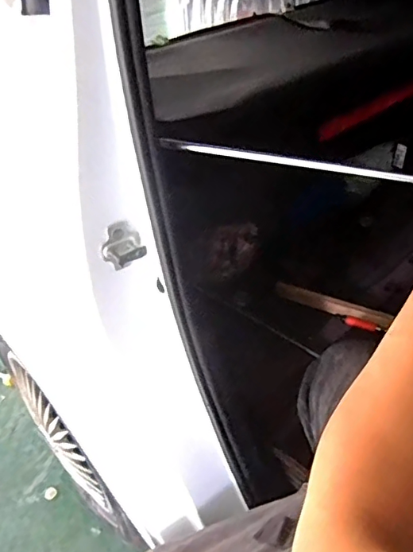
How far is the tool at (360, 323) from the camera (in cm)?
102.1
